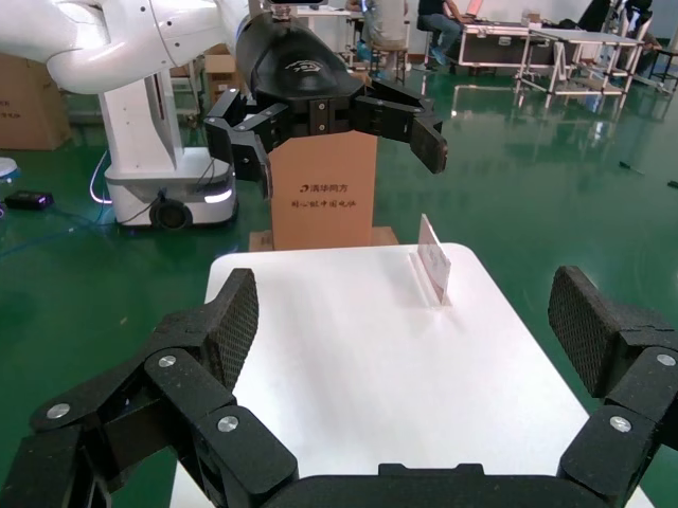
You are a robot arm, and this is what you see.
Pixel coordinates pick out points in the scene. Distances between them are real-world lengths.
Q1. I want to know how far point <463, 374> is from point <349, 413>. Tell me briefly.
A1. Around 17.4 cm.

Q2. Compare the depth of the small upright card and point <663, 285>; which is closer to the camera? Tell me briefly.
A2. Should be the small upright card.

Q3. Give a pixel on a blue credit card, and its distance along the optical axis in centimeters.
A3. I don't see the blue credit card anywhere in the frame.

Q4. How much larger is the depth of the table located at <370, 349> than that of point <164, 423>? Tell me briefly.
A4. It's 59.8 cm deeper.

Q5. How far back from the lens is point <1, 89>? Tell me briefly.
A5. Roughly 244.3 cm.

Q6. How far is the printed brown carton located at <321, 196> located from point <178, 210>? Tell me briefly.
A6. My estimate is 61.3 cm.

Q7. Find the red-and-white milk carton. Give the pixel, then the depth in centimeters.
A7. No red-and-white milk carton in view, so I can't say.

